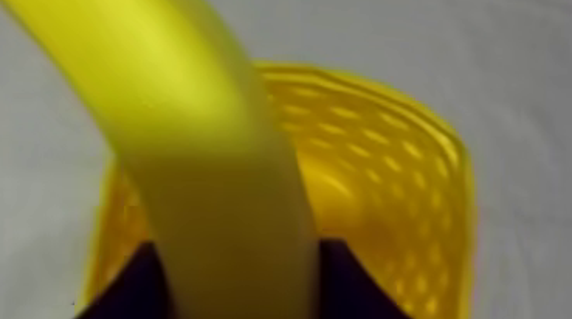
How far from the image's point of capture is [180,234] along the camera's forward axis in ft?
0.35

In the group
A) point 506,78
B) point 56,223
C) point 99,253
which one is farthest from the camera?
point 506,78

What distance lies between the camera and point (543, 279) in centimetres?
38.3

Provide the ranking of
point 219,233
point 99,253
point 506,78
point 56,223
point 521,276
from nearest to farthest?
1. point 219,233
2. point 99,253
3. point 56,223
4. point 521,276
5. point 506,78

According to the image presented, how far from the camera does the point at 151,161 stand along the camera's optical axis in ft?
0.34

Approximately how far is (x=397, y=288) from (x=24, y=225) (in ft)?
0.74

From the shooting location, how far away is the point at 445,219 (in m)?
0.30

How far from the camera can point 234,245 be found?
0.11 meters

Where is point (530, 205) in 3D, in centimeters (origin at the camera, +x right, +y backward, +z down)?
(17.2, -39.8, 3.2)

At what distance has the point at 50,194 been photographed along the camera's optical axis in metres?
0.35

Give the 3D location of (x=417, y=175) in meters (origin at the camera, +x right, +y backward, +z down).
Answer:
(0.073, -0.328, 0.009)

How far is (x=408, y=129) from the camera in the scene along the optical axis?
1.016ft

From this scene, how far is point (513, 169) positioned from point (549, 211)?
0.04 m

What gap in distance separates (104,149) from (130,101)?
0.921 ft

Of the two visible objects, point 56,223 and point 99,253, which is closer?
point 99,253

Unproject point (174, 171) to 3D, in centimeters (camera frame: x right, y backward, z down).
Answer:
(-1.9, -10.4, 0.2)

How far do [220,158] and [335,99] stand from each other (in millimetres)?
211

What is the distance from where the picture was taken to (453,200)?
0.30m

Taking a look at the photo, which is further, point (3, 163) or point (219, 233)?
point (3, 163)

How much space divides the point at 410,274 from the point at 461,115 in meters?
0.14

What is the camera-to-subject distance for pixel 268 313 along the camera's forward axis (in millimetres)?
115

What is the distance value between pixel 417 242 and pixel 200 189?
0.24 metres

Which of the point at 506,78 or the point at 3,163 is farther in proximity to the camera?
the point at 506,78
